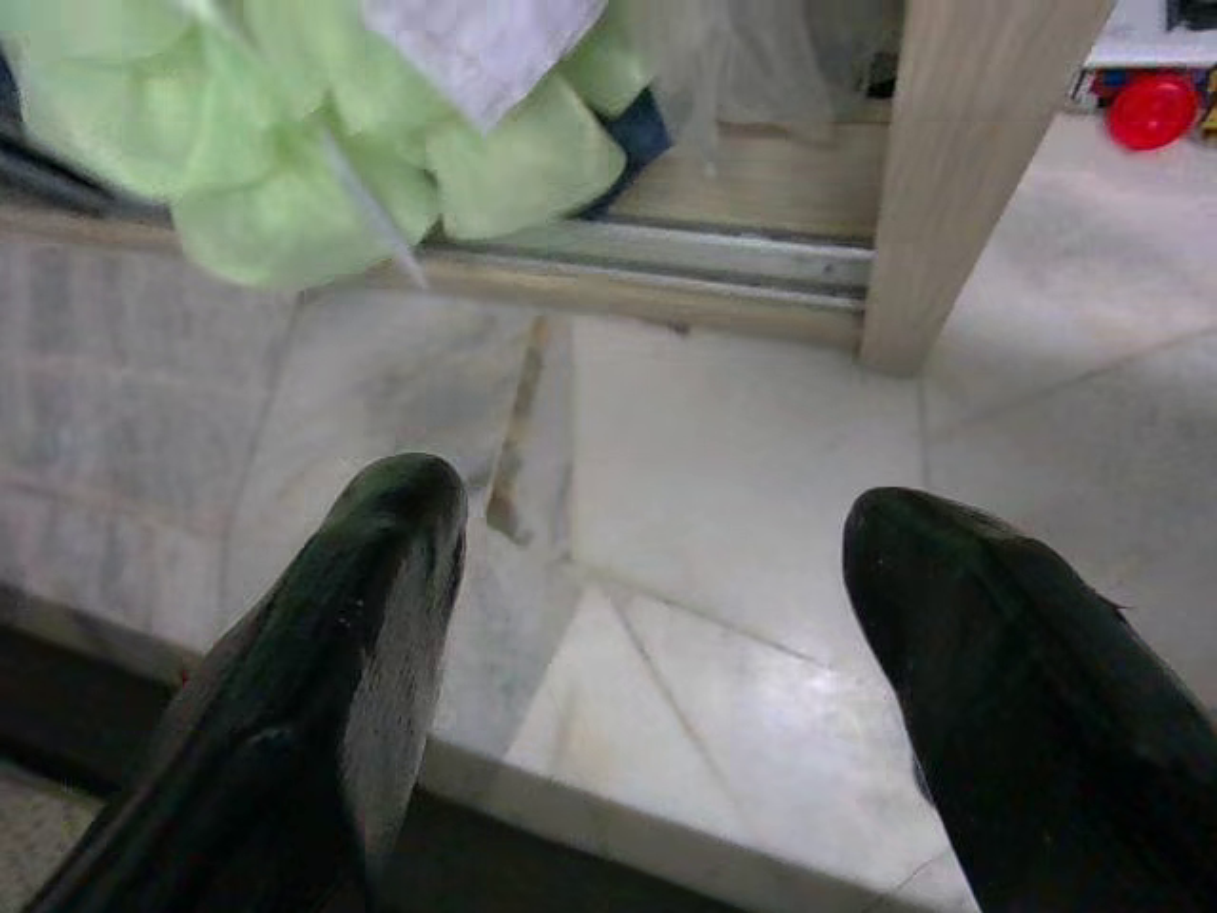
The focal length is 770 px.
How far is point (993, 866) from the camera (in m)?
0.07
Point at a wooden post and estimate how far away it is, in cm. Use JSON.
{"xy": [978, 174], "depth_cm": 28.7}
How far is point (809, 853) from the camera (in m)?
0.63
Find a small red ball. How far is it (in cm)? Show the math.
Position in the image: (1149, 107)
Endpoints: (1153, 73), (1153, 151)
Span in the image = 151 − 73 = 78 px
True span ≈ 5.7 cm
Depth = focal length × true span / span in the image = 770 × 5.7 / 78 = 56.3 cm
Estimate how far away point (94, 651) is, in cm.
89.7
